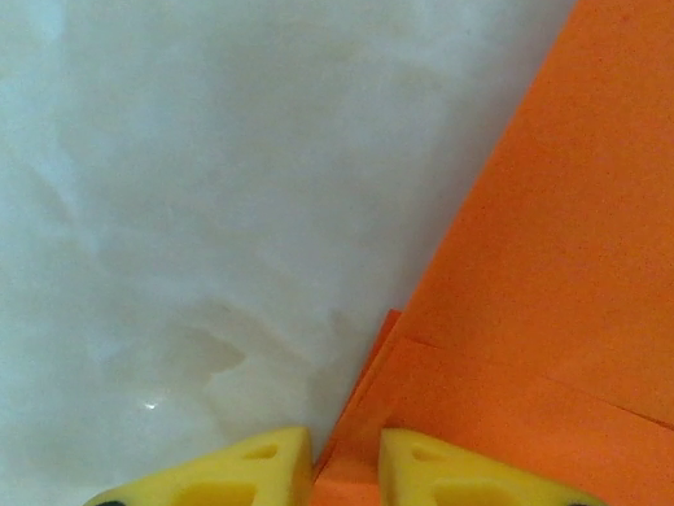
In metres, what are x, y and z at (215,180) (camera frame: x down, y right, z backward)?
(-0.011, -0.019, -0.080)

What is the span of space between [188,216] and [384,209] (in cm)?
3.1

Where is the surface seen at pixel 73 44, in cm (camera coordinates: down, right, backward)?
(-3.1, -3.9, -7.5)

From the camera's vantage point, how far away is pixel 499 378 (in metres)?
0.087

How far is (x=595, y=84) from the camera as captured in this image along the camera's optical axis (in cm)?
7.6

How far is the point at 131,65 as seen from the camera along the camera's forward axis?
76 millimetres

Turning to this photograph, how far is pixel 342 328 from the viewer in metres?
0.087

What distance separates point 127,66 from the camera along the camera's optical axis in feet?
0.250

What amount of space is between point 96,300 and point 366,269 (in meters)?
0.045

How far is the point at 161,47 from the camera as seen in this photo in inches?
2.98

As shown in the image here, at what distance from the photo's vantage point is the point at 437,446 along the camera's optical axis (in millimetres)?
80

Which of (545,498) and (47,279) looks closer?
(545,498)

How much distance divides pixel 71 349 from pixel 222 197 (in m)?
0.038

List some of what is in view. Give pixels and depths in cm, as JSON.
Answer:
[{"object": "paper", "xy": [609, 209], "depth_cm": 8.0}]

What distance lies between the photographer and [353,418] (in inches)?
3.51
